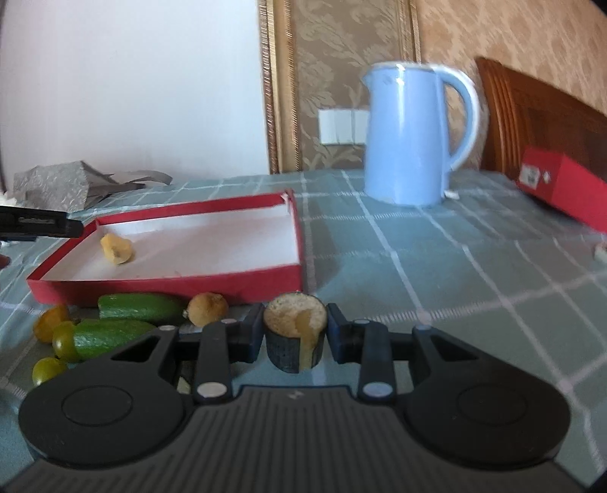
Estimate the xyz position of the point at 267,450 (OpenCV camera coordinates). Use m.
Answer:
(-0.005, 0.037, 0.039)

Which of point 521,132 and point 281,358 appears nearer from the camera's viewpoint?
point 281,358

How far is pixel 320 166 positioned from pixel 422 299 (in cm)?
55.2

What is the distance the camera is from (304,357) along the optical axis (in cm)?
12.0

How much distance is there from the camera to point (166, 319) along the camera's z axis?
0.648 feet

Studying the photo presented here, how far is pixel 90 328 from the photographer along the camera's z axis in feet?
0.530

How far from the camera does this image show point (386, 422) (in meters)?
0.045

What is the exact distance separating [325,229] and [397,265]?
11.7 cm

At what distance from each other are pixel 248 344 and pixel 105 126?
96.0 cm

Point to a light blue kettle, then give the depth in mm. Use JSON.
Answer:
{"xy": [408, 132], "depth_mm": 395}

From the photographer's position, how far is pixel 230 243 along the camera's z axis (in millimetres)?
334

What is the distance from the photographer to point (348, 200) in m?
0.460

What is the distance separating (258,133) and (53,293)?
0.671 m

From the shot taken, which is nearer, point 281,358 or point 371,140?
point 281,358

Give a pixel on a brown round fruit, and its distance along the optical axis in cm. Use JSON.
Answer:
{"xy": [208, 309], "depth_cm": 20.1}

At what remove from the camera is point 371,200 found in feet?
1.490

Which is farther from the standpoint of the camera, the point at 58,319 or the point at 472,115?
the point at 472,115

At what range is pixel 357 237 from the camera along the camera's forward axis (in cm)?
33.7

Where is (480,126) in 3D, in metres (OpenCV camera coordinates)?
(0.576, -0.352, 0.682)

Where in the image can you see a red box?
[558, 189]
